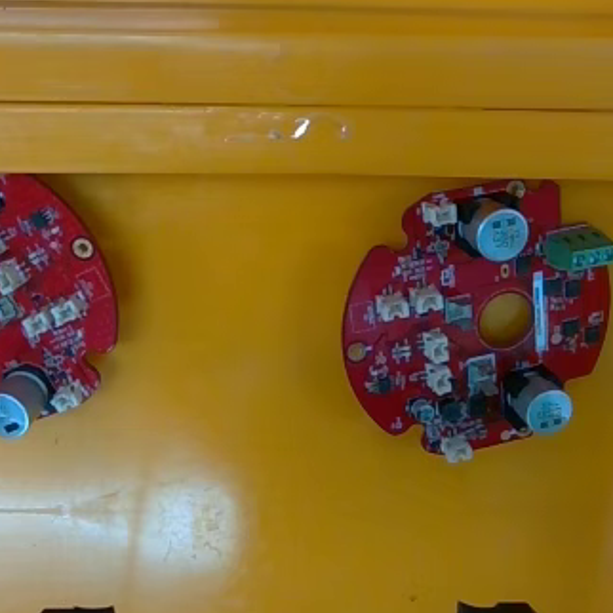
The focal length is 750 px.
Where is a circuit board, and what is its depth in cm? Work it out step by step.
Location: (414, 336)
Endpoints: (373, 419), (562, 225)
Size in the image = √((562 - 373)² + (419 - 225)²) = 271 px
True size ≈ 8.6 cm
Distance from the camera = focal length × true size / size in the image = 750 × 8.6 / 271 = 23.8 cm
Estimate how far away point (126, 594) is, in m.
0.285
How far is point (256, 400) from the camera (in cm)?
25.6
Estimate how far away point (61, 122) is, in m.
0.161
